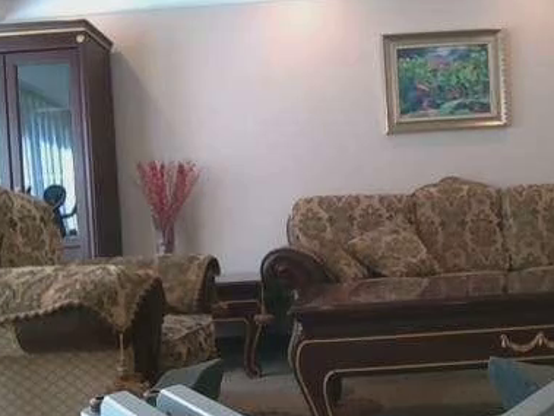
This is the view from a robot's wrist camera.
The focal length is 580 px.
The spot at (x=113, y=326) and the spot at (x=426, y=70): distance? Answer in metres.
roughly 2.95 m
The spot at (x=288, y=305) and the spot at (x=277, y=345): distance? Answer in metres.
roughly 0.60 m
The spot at (x=189, y=308) and the spot at (x=19, y=247): distance? Answer in metres.
roughly 0.62 m
Would the spot at (x=189, y=308) be more than 1 m from the camera in this shot? Reply YES or NO.
YES
Can you tell how far the spot at (x=142, y=257) is from the camera? Answer in metres.
roughly 2.43 m
